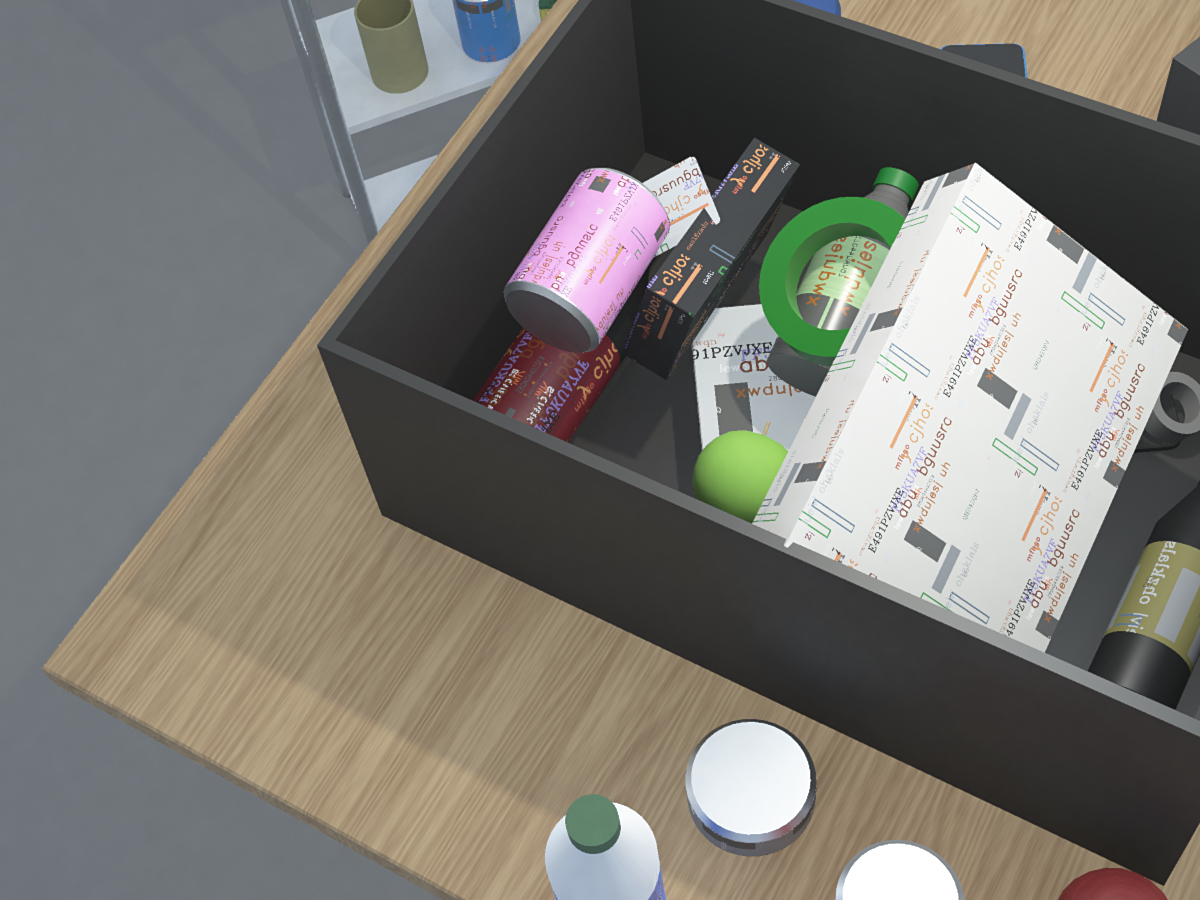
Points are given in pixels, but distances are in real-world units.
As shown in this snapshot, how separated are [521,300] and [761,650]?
282 millimetres

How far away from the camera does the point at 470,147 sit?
3.999 feet

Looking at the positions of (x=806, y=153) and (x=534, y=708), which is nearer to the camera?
(x=534, y=708)

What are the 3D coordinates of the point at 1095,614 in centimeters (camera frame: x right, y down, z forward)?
(34.2, 11.4, 123.4)

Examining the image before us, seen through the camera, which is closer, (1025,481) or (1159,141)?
(1025,481)

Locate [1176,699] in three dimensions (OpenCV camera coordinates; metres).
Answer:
(0.372, 0.161, 1.153)

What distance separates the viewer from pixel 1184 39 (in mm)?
1507

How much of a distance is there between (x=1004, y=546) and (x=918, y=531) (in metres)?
0.06

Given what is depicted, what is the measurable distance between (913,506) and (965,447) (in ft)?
0.17

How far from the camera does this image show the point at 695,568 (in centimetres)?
111.6

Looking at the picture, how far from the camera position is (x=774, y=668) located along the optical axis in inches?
46.36

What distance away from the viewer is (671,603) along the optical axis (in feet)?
3.87

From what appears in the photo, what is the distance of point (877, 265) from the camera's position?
122.8cm

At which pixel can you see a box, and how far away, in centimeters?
(977, 412), 109.6 centimeters

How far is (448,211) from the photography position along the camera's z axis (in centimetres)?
121.3

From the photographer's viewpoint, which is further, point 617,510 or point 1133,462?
point 1133,462

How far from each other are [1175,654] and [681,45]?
57.3 centimetres

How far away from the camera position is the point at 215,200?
2.56 meters
